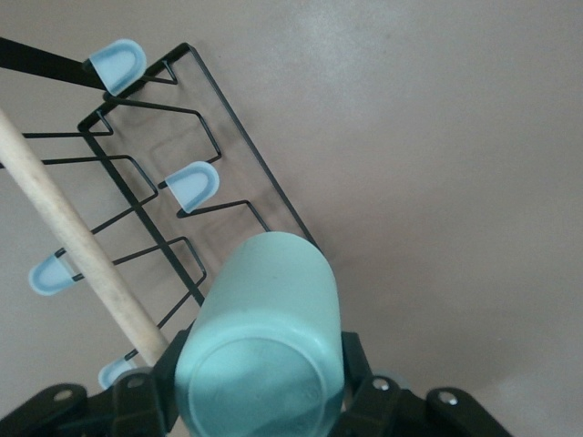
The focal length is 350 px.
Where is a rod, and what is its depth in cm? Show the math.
Position in the image: (72, 247)
Opposite edges: (63, 246), (87, 229)
Size in the image = sqrt((87 - 63)**2 + (246 - 229)**2) = 29 px
Real size ~ 1.2 cm
Distance from the camera = focal length * real size / size in the image = 350 * 1.2 / 29 = 14.5 cm
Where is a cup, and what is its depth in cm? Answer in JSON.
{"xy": [263, 342], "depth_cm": 10.5}
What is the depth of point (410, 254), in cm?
32.3
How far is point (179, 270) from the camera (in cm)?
34.0
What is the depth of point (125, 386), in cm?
11.0
